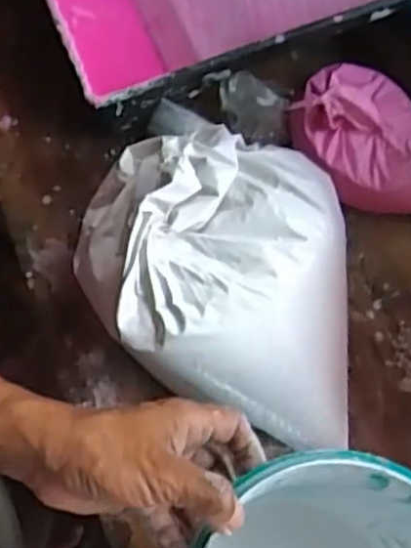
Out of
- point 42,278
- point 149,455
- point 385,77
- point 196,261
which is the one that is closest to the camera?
point 149,455

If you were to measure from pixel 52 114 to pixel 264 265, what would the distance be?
10.90 inches

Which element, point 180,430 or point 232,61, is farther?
point 232,61

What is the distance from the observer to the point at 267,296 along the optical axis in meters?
0.533

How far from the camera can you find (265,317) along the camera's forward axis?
53.1cm

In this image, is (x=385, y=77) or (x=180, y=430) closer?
(x=180, y=430)

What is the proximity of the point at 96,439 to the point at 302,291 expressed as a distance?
0.724 feet

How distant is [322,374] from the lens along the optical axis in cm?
54.5

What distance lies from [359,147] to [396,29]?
119 millimetres

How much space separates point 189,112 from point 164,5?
0.424 feet

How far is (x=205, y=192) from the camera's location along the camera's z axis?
55.3 centimetres

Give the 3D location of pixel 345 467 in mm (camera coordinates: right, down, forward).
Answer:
(75, 105, 410)

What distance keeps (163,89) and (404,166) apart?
0.731 ft

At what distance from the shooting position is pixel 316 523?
51.9 centimetres

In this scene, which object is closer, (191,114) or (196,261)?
(196,261)

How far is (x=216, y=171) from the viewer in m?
0.551

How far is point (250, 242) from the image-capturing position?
547mm

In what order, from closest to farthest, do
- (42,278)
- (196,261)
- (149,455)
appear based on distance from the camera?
(149,455)
(196,261)
(42,278)

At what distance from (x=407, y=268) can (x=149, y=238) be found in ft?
0.800

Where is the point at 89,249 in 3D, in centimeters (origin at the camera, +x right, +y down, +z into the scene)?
(-9.0, -1.9, 56.1)

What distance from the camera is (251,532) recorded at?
0.526m

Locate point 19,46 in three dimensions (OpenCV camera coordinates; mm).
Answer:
(-189, -230, 711)

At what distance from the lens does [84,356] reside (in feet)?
1.918
